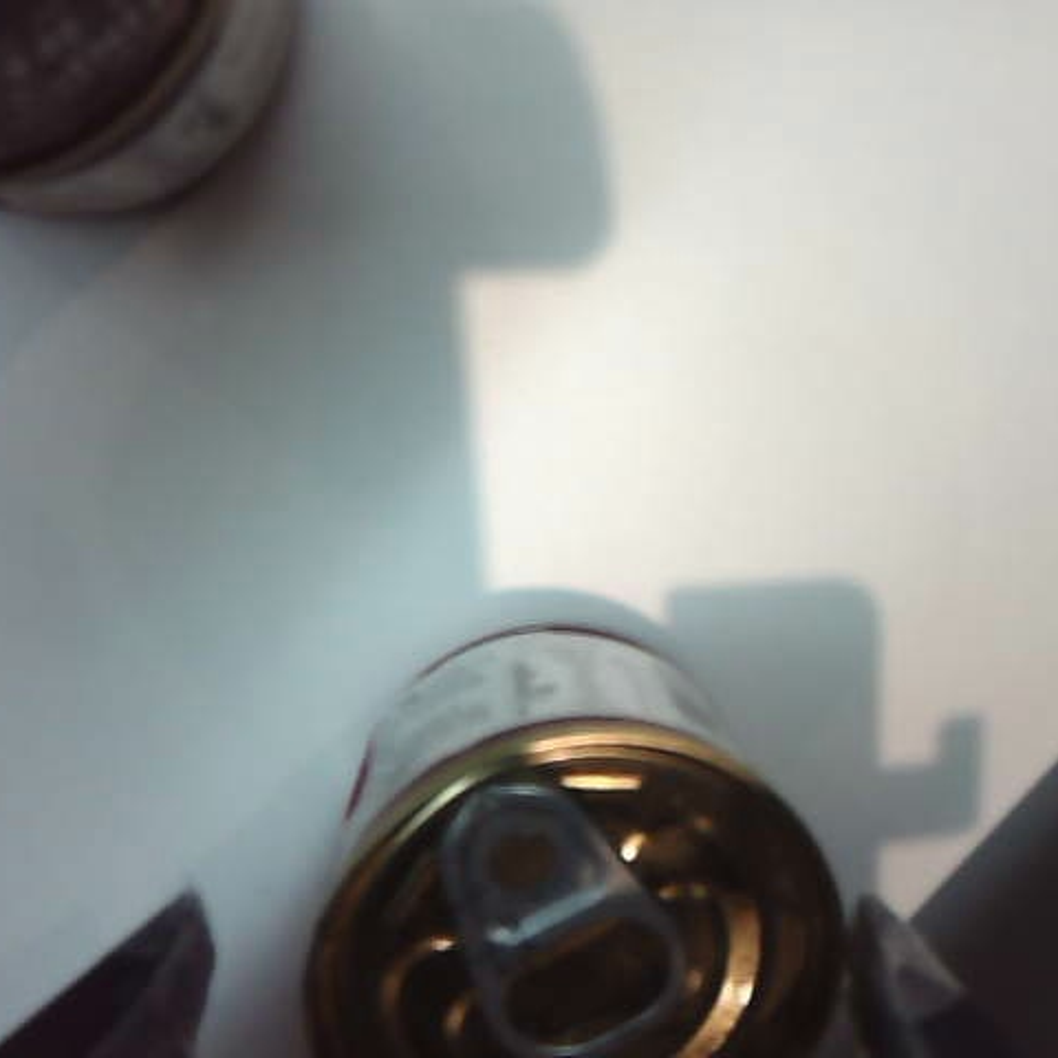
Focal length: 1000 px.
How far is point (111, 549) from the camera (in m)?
0.120
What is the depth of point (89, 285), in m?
0.113
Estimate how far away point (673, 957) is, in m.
0.098
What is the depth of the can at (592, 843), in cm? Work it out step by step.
Physical size ≈ 4.6 cm
Endpoints: (349, 843), (814, 843)
Size in the image = 814 - 349 = 465 px
Depth = focal length * physical size / size in the image = 1000 * 4.6 / 465 = 9.9 cm
